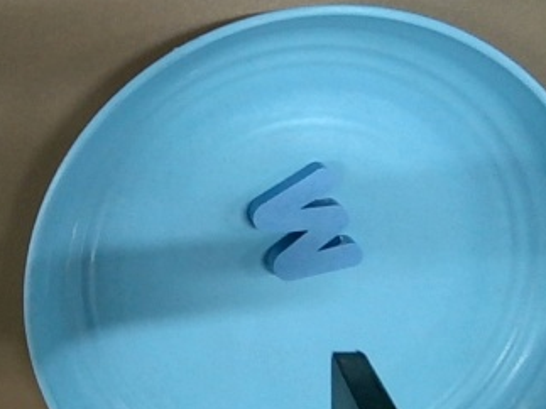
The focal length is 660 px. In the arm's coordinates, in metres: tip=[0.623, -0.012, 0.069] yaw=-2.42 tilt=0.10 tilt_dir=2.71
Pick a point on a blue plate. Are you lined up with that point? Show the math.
Blue plate: at (181, 359)
Spot straight below the gripper: (142, 255)
Error right in the image ≈ 0.013 m
Error up in the image ≈ -0.042 m
Image right, in the arm's axes = (cos(yaw), sin(yaw)) = (cos(-2.42), sin(-2.42)) = (-0.751, -0.661)
Image up, in the arm's axes = (-sin(yaw), cos(yaw)) = (0.661, -0.751)
Move = error right · image right + error up · image up = 0.013 · (-0.751, -0.661) + (-0.042) · (0.661, -0.751) = (-0.038, 0.023) m
Target = tip + move = (0.623, -0.012) + (-0.038, 0.023) = (0.585, 0.011) m
Length of the move = √((-0.038)² + 0.023²) = 0.044 m
Lined up (within 0.02 m)? 0.044 ≥ 0.02, so no
